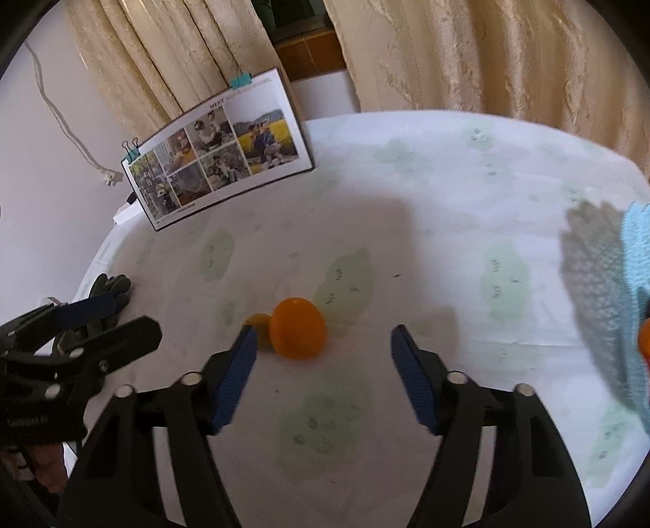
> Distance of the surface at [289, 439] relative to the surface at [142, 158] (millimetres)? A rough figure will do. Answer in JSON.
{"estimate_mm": 406}
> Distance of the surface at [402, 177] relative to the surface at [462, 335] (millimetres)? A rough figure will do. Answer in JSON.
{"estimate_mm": 170}
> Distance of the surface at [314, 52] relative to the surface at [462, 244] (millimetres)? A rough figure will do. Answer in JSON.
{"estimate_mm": 590}
